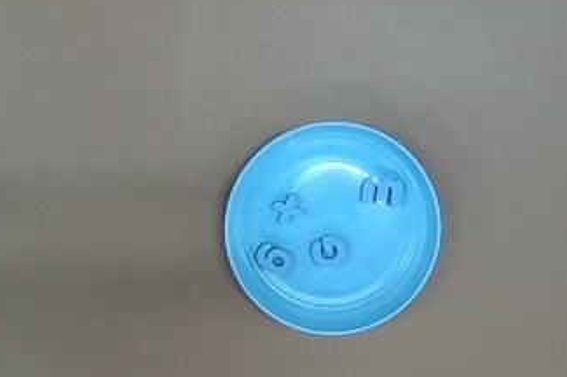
Suppose the camera sits at the origin with axes x right, y down, z forward. Where, in inches, is the blue plus? (-0.1, 1.2, 25.0)
